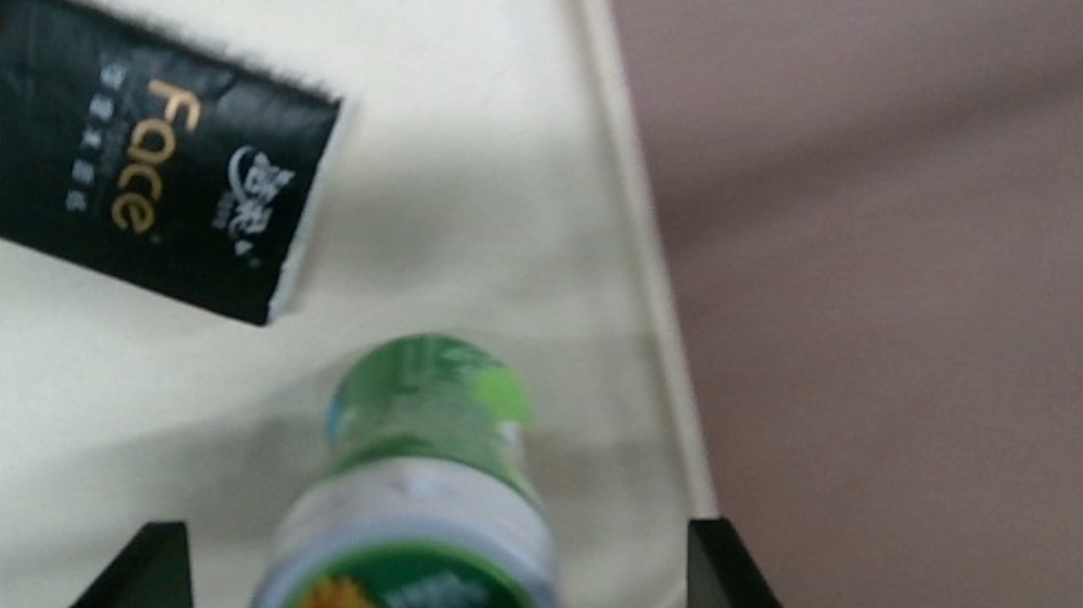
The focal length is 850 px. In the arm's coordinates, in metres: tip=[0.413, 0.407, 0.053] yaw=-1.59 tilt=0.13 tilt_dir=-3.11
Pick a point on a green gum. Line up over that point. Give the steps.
Green gum: pixel (414, 591)
Where the gripper would land: (446, 528)
Gap right in the image ≈ -0.004 m
Gap up in the image ≈ 0.001 m
Image right, in the arm's axes = (cos(yaw), sin(yaw)) = (cos(-1.59), sin(-1.59)) = (-0.019, -1.000)
Image up, in the arm's axes = (-sin(yaw), cos(yaw)) = (1.000, -0.019)
Move = gap right * image right + gap up * image up = -0.004 * (-0.019, -1.000) + 0.001 * (1.000, -0.019) = (0.001, 0.004) m
Target = tip + move = (0.413, 0.407) + (0.001, 0.004) = (0.414, 0.411) m
Length of the move = sqrt(0.001^2 + 0.004^2) = 0.004 m
Lined up before the move (within 0.02 m)? 0.004 < 0.02, so yes
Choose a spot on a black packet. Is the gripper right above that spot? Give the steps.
Black packet: pixel (141, 176)
Where the gripper would land: (446, 528)
Gap right in the image ≈ -0.061 m
Gap up in the image ≈ 0.061 m
Image right, in the arm's axes = (cos(yaw), sin(yaw)) = (cos(-1.59), sin(-1.59)) = (-0.019, -1.000)
Image up, in the arm's axes = (-sin(yaw), cos(yaw)) = (1.000, -0.019)
Move = gap right * image right + gap up * image up = -0.061 * (-0.019, -1.000) + 0.061 * (1.000, -0.019) = (0.062, 0.060) m
Target = tip + move = (0.413, 0.407) + (0.062, 0.060) = (0.475, 0.467) m
Length of the move = sqrt(0.062^2 + 0.060^2) = 0.086 m
Lined up (within 0.02 m)? 0.086 >= 0.02, so no
